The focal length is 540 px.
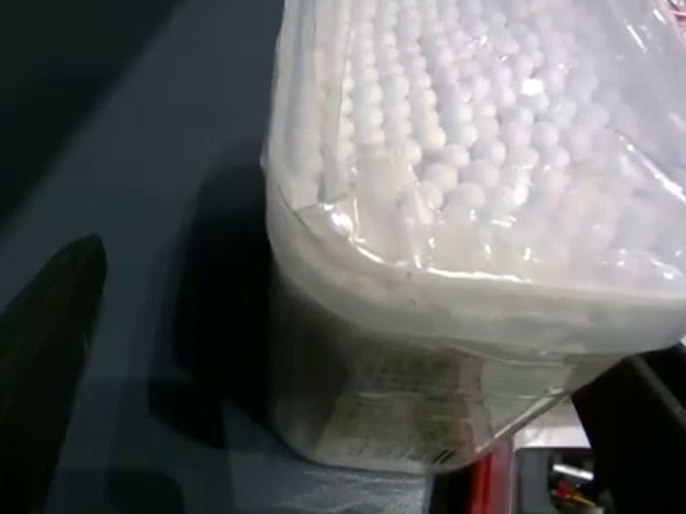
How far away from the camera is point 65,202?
0.16 meters

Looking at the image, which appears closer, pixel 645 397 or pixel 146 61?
pixel 645 397

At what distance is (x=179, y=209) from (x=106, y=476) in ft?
0.26

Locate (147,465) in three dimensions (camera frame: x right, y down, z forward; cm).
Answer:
(-4.5, 4.9, 12.1)

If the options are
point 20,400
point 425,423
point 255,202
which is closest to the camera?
point 20,400

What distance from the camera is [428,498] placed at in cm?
12.6

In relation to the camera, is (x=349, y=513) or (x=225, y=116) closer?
(x=349, y=513)

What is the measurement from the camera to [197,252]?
0.16m

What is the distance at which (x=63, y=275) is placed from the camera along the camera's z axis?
0.313 feet

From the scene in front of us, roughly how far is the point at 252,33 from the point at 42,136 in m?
0.09

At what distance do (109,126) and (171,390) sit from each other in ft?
0.33

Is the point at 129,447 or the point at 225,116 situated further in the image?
the point at 225,116

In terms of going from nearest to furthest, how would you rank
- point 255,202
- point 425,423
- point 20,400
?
point 20,400, point 425,423, point 255,202

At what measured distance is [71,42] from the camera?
20.8 cm

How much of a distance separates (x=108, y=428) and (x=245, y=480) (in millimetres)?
35

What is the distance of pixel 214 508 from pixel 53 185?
110 millimetres

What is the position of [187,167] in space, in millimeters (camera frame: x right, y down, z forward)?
(-51, -29, 175)

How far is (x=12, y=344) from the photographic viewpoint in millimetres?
78

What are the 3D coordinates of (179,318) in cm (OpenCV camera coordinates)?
(-4.4, 1.7, 14.4)

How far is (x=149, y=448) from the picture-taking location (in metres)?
0.12

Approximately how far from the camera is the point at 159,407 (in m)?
0.13

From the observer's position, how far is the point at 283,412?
116mm

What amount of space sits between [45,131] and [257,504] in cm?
14.1
